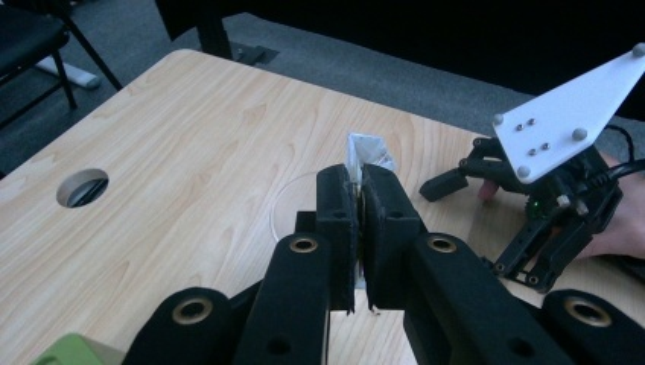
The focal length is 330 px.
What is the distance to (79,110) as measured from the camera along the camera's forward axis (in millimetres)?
1333

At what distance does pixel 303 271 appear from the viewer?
2.56 inches

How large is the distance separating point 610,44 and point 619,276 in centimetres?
97.5

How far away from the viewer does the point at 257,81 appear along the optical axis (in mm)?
440

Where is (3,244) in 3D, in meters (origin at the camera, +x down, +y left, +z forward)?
(0.056, 0.293, 0.301)

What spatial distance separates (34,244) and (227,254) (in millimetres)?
182

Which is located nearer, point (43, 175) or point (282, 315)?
point (282, 315)

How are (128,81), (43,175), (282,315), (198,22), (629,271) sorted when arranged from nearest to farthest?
(282,315)
(629,271)
(43,175)
(198,22)
(128,81)

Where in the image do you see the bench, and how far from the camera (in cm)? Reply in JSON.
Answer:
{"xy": [189, 137], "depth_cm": 37.9}

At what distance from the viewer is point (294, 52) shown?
1.510 meters

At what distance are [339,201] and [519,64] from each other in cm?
125.3

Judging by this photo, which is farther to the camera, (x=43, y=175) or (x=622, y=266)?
(x=43, y=175)

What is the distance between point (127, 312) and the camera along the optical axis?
0.264 m

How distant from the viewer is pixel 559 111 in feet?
0.635

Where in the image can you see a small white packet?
(368, 154)

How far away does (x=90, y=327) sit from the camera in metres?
0.258

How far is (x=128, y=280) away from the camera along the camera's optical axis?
0.916 feet

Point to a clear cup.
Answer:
[305, 209]

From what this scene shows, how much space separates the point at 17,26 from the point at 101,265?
978 millimetres

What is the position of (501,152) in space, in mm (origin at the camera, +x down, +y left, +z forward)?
(-25, -149, 275)
